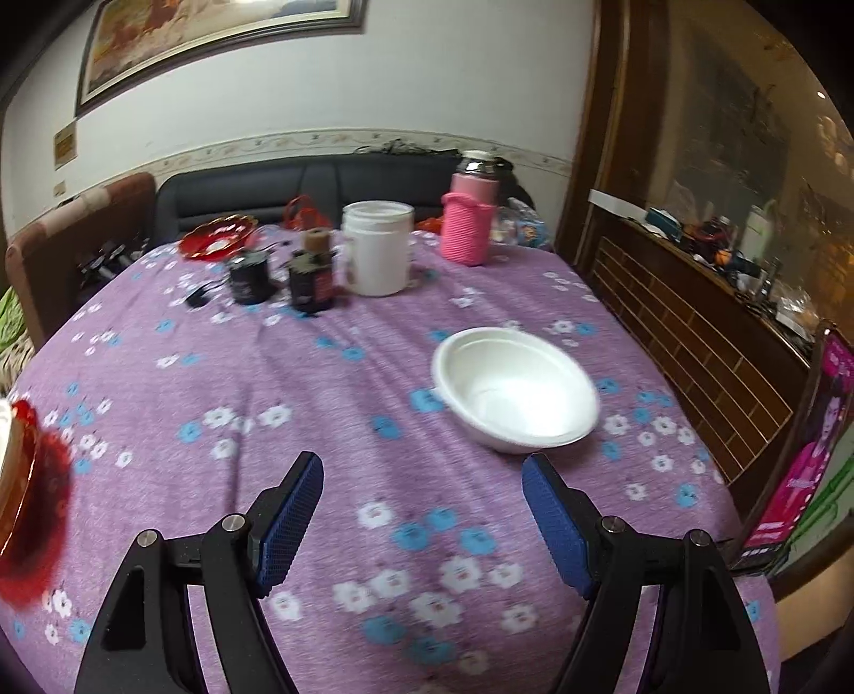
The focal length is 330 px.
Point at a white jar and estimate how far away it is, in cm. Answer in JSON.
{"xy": [378, 227], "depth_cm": 34.4}
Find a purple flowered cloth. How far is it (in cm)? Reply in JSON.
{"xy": [422, 582], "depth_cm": 16.0}
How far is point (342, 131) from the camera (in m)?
1.240
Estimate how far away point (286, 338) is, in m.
0.317
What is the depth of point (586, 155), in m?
1.164
